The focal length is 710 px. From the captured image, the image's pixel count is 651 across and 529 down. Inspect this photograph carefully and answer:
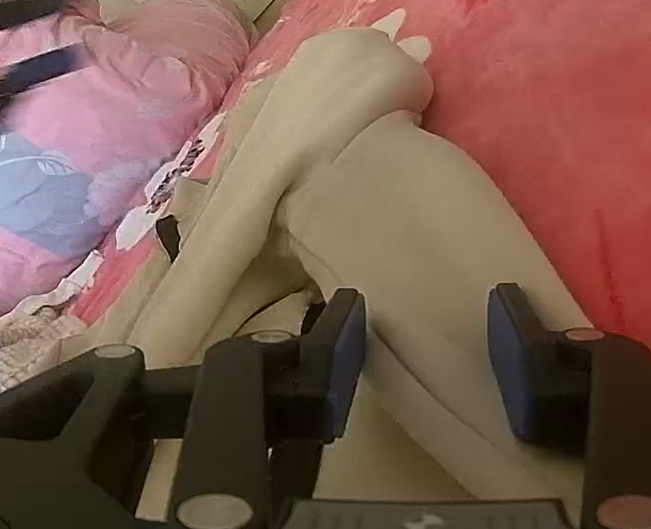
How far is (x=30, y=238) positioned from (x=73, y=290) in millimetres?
137

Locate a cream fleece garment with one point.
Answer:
(374, 174)

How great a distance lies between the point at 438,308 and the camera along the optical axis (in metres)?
0.144

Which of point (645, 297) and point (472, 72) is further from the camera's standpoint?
point (472, 72)

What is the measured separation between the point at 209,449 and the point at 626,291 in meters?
0.097

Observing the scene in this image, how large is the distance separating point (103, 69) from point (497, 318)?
1.004 m

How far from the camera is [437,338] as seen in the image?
140 mm

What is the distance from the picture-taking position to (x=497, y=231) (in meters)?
0.150

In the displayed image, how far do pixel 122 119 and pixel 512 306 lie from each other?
97.0cm

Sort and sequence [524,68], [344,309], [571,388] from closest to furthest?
1. [571,388]
2. [344,309]
3. [524,68]

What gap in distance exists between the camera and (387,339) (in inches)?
5.75

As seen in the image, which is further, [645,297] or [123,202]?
[123,202]

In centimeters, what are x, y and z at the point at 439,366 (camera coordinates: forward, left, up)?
(13.5, -2.1, -2.0)

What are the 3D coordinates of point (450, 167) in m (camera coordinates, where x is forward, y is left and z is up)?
(0.172, -0.031, 0.024)

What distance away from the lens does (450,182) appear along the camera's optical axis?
0.168m

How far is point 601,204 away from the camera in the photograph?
6.28 inches

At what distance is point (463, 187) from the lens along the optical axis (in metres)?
0.165

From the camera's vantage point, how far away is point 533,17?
273 millimetres
